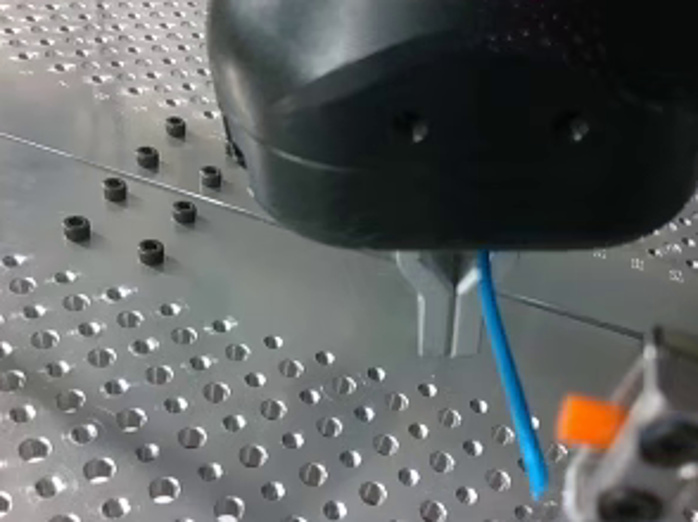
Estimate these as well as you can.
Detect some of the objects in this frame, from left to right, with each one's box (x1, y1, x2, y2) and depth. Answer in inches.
1. black socket head screw: [62, 216, 90, 242], 11.1 in
2. black socket head screw: [102, 178, 128, 202], 12.0 in
3. black socket head screw: [135, 147, 159, 168], 12.9 in
4. black socket head screw: [138, 240, 166, 266], 11.1 in
5. black socket head screw: [164, 116, 188, 138], 13.8 in
6. black socket head screw: [173, 202, 197, 225], 12.0 in
7. black socket head screw: [199, 166, 223, 190], 12.9 in

